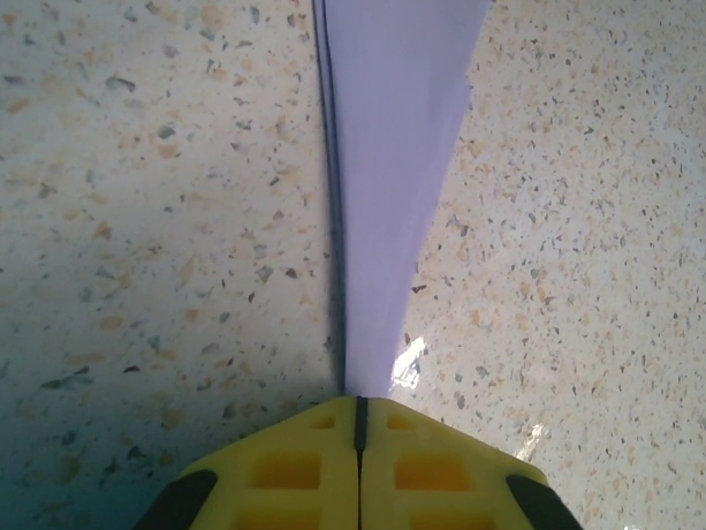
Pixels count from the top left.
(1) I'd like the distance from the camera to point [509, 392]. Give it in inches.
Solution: 4.7 in or so.
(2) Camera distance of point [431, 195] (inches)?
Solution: 4.3 in or so.
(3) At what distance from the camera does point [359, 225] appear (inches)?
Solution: Maybe 3.9 in.
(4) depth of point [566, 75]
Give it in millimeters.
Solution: It's roughly 140 mm from the lens.
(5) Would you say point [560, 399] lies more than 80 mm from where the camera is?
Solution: Yes.
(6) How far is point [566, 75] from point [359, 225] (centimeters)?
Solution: approx 9.3 cm
